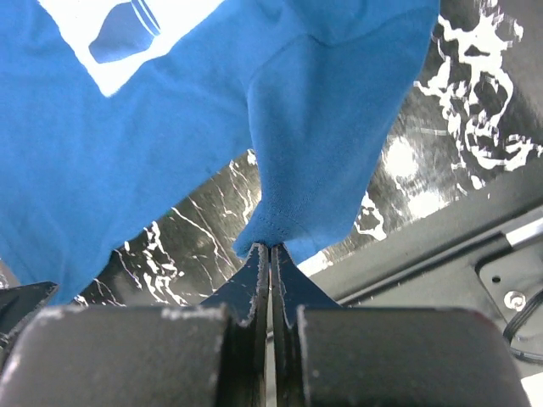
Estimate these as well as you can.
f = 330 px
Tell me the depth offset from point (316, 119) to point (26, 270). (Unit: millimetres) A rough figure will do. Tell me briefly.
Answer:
196 millimeters more distance.
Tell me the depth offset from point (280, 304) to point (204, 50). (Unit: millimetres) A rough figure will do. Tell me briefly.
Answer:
206 millimeters more distance.
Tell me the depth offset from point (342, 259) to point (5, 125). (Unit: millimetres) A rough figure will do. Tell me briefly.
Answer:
70 millimeters more distance.
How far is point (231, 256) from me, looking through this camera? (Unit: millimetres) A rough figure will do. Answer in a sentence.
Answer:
The camera is 330 millimeters from point (231, 256).
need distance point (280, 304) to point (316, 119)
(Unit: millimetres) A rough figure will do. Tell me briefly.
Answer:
Close to 161 millimeters.
